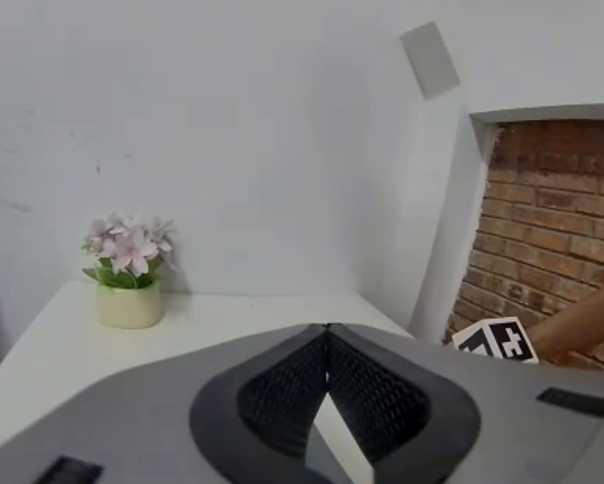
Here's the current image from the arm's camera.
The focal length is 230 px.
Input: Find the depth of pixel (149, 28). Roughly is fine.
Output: 36cm
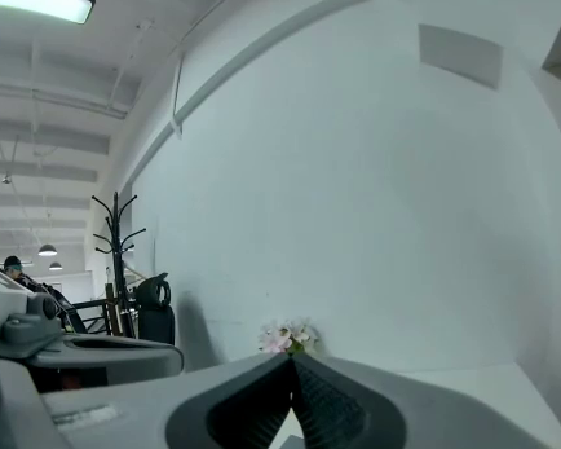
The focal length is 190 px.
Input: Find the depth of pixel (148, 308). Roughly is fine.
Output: 88cm
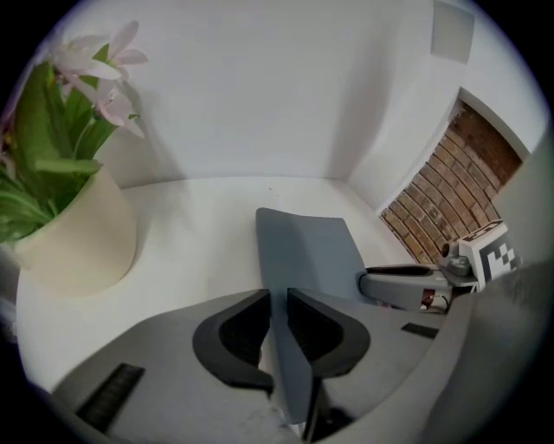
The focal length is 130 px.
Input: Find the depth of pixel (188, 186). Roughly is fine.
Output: 17cm
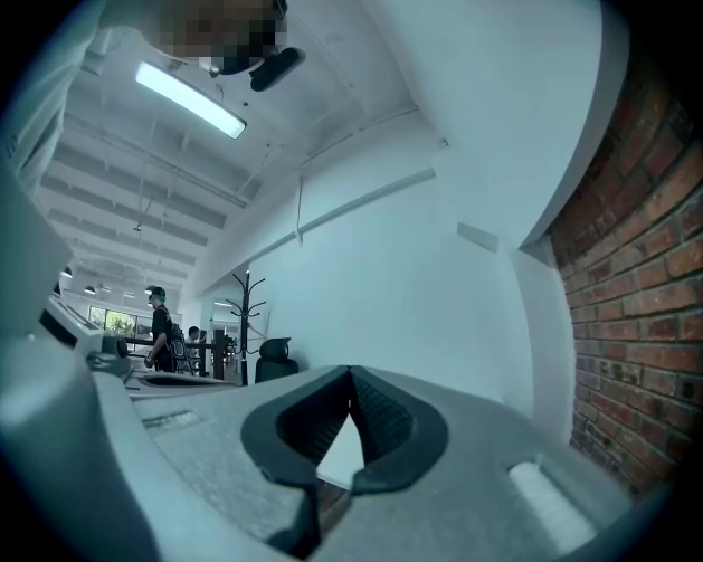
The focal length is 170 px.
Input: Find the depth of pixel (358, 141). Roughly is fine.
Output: 153cm
